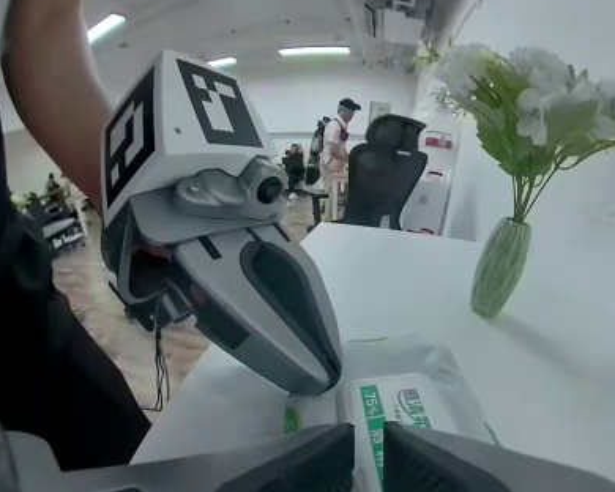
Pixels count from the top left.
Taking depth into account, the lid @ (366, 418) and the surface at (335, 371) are 3.3 cm apart.
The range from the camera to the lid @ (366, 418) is 10.6 cm.
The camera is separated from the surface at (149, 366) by 122.4 cm.
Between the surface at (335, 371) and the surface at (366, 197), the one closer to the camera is the surface at (335, 371).
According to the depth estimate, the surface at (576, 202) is 36.0 cm from the camera.
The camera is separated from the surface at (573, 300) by 26.9 cm.
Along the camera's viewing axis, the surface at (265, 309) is 12.1 cm out.
